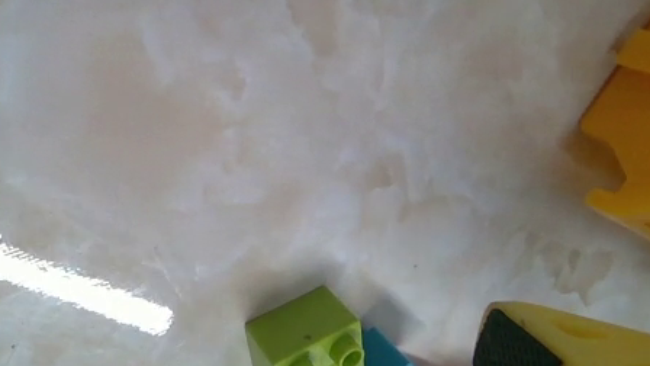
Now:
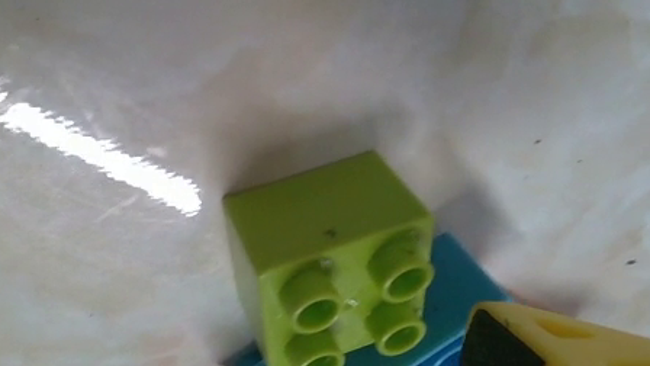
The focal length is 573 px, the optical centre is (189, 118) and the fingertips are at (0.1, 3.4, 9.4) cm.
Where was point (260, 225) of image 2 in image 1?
[269, 337]
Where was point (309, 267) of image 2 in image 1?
[299, 358]
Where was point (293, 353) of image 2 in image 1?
out of view
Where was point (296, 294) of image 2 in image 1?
out of view
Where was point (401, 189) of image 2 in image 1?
[342, 306]
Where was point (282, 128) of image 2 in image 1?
[274, 281]
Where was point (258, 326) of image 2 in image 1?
out of view
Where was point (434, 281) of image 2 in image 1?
[366, 357]
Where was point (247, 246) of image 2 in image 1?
[264, 349]
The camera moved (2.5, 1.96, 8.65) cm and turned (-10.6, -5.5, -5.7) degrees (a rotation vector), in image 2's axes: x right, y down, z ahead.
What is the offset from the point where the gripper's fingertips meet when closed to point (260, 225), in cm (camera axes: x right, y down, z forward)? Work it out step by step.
In image 1: (269, 337)
Lens distortion: small
Without the rotation = (269, 337) rotated by (10.6, 5.5, 5.7) degrees = (304, 234)
Shift in x = 304 - 260 = 44 px
Pixels from centre = 304 - 189 = 115 px
Depth = (focal length * move right - pixels from centre * move ahead) / shift = (573 * 2.5 - 115 * 8.65) / 44 = (1432.5 - 994.75) / 44 = 437.75 / 44 = 9.9 cm
Right of the camera = (x - centre x) * depth / focal length = (260 - 189) * 9.9 / 573 = 1.2 cm
Down from the camera = (y - centre y) * depth / focal length = (225 - 118) * 9.9 / 573 = 1.8 cm
From the fingertips = (right, down, depth) - fingertips = (1.2, 1.8, 9.9) - (0.1, 3.4, 9.4) = (1.1, -1.6, 0.5) cm
If I closed now, would that point be between the fingertips? maybe
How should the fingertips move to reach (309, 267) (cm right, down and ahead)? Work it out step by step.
In image 1: (299, 358)
Lens distortion: small
Without the rotation = (299, 358) rotated by (10.6, 5.5, 5.7) degrees = (330, 257)
Shift in x = 330 - 309 = 21 px
Pixels from centre = 330 - 189 = 141 px
Depth = (focal length * move right - pixels from centre * move ahead) / shift = (573 * 2.5 - 141 * 8.65) / 21 = (1432.5 - 1219.65) / 21 = 212.85 / 21 = 10.1 cm
Right of the camera = (x - centre x) * depth / focal length = (309 - 189) * 10.1 / 573 = 2.1 cm
Down from the camera = (y - centre y) * depth / focal length = (267 - 118) * 10.1 / 573 = 2.6 cm
From the fingertips = (right, down, depth) - fingertips = (2.1, 2.6, 10.1) - (0.1, 3.4, 9.4) = (2.0, -0.8, 0.7) cm
If I closed now, would that point be between the fingertips? maybe
